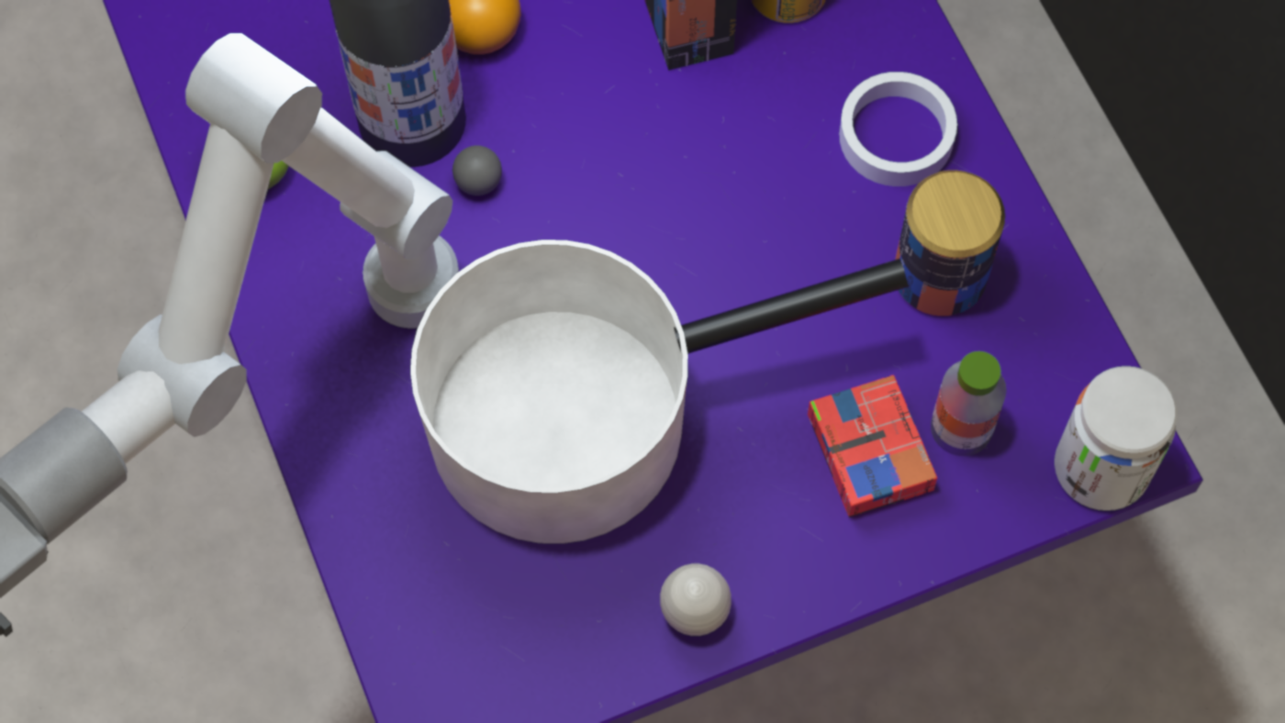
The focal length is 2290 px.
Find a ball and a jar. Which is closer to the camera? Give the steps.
Ball: at (476, 170), depth ≈ 180.8 cm
Jar: at (1116, 438), depth ≈ 162.8 cm
Comparison: 162.8 < 180.8
Answer: jar
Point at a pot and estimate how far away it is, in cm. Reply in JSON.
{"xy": [575, 382], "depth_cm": 177.0}
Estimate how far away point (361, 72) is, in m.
1.733
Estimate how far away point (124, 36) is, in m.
1.904
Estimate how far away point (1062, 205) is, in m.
2.518
